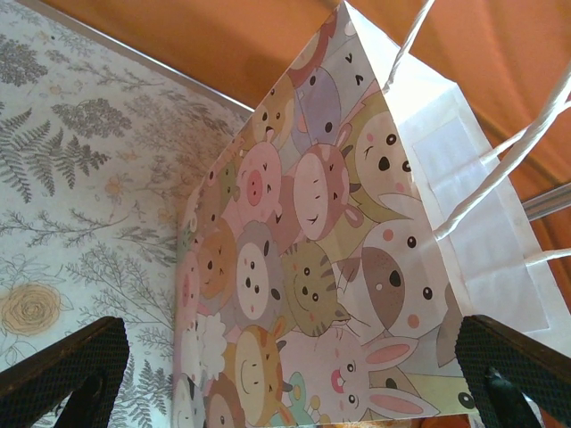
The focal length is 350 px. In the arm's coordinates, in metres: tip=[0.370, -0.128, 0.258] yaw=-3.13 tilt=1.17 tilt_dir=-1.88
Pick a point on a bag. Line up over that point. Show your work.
Bag: pixel (322, 303)
Spot straight below the gripper: (97, 404)
Gap right in the image: about 0.053 m
Gap up in the image: about 0.033 m
Image right, in the arm's axes = (cos(yaw), sin(yaw)) = (cos(-3.13), sin(-3.13)) = (-1.000, -0.012)
Image up, in the arm's axes = (-sin(yaw), cos(yaw)) = (0.012, -1.000)
Move = gap right * image right + gap up * image up = 0.053 * (-1.000, -0.012) + 0.033 * (0.012, -1.000) = (-0.053, -0.034) m
Target = tip + move = (0.370, -0.128) + (-0.053, -0.034) = (0.317, -0.162) m
Distance to move = sqrt((-0.053)^2 + (-0.034)^2) = 0.063 m
Lined up already (within 0.02 m)? 0.063 >= 0.02, so no
